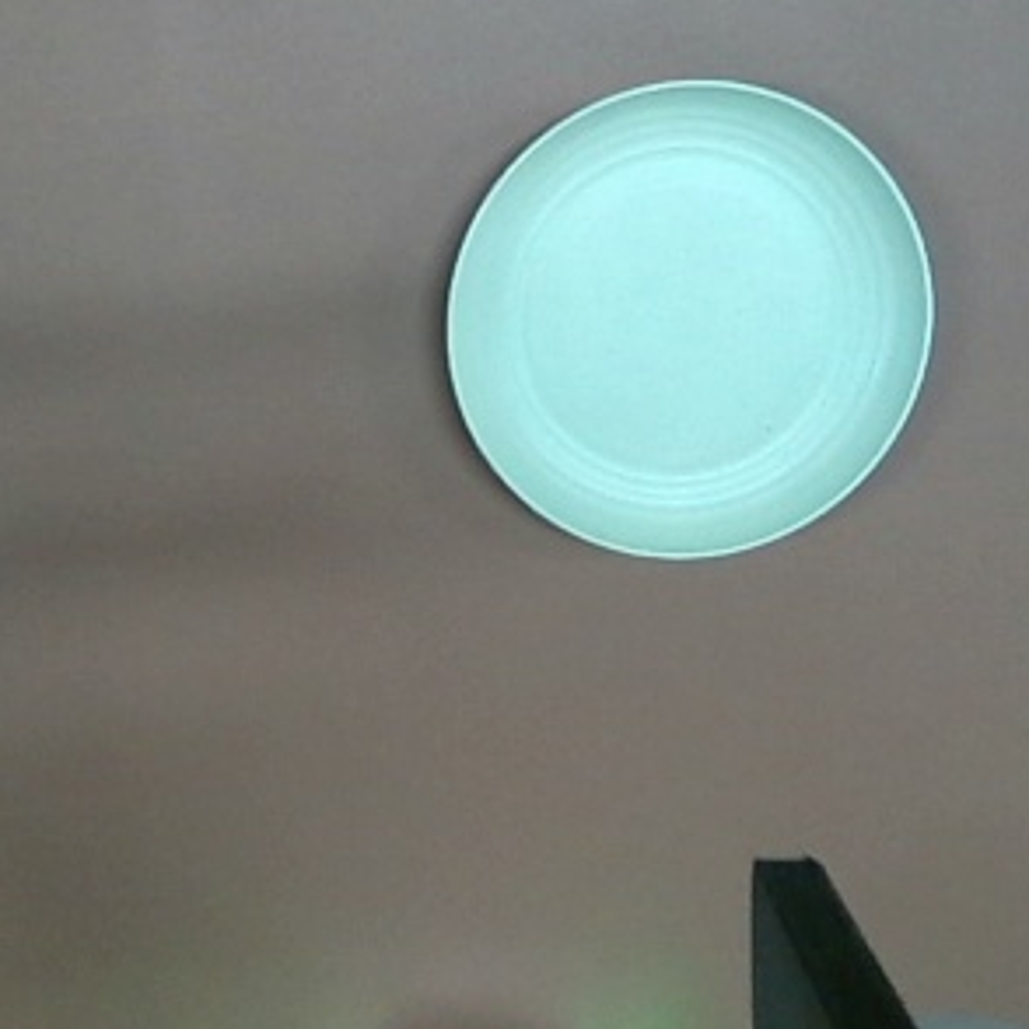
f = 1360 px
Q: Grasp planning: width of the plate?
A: around 225 mm
